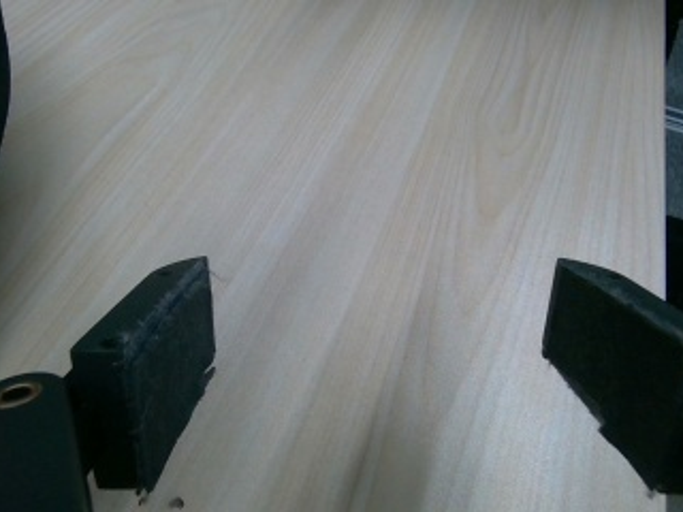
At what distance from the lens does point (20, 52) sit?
222 millimetres

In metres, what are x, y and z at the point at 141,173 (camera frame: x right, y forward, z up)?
(-0.081, 0.187, 0.033)

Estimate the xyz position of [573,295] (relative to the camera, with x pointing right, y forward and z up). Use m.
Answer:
(0.044, 0.089, -0.008)

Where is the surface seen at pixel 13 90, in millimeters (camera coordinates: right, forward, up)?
(-149, 208, 75)

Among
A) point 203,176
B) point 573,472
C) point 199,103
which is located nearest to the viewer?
point 573,472

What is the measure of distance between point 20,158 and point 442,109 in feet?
0.601

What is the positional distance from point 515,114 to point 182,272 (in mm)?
186

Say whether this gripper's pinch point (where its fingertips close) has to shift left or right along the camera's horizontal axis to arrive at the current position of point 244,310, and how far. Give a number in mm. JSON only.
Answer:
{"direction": "left", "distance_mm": 42}

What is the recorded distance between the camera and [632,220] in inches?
7.43

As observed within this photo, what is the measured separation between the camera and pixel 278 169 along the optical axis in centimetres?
19.2

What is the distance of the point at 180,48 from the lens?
23.0 centimetres

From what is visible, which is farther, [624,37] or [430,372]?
[624,37]

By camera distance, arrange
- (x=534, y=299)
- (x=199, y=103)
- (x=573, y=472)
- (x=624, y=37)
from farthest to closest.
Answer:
(x=624, y=37) > (x=199, y=103) > (x=534, y=299) > (x=573, y=472)

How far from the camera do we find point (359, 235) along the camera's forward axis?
0.580 feet

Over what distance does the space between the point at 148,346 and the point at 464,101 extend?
0.195 m

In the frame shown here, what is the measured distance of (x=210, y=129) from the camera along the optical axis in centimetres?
20.2

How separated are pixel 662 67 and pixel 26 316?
0.314 m

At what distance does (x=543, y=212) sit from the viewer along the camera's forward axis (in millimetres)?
188

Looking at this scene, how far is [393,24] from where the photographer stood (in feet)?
0.821

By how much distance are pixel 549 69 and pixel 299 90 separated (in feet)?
0.426

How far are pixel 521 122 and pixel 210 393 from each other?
7.01 inches

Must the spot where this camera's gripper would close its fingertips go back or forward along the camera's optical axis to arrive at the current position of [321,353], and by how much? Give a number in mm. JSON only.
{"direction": "forward", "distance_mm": 38}

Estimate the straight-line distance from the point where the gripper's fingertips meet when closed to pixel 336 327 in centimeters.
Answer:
4.8

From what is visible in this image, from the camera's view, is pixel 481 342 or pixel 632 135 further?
pixel 632 135

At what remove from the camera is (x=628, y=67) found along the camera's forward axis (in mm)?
243

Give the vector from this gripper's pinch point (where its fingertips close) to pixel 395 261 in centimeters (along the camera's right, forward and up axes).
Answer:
(1.1, 5.9, 0.6)
